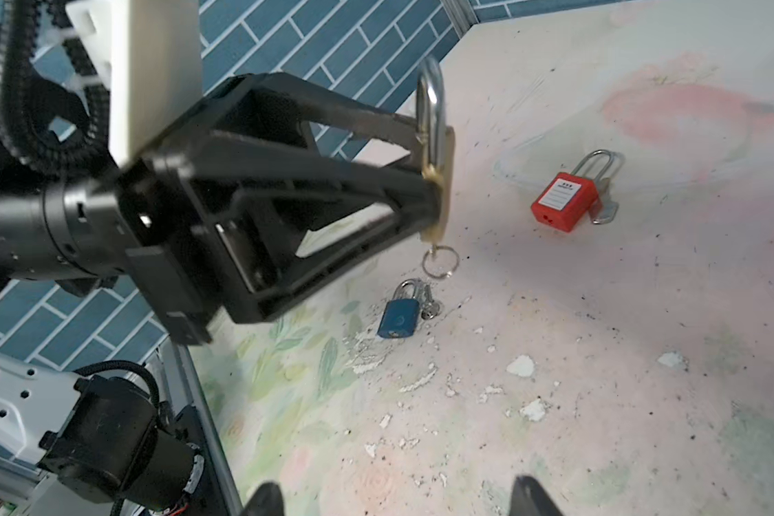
What horizontal direction, left or right, takes the red padlock near (568, 195) to the blue padlock near (399, 322) in this picture?
(1) left (2) right

1

In the image, is the red padlock near (568, 195) up or down from the blue padlock near (399, 322)?
(1) down (2) up

2

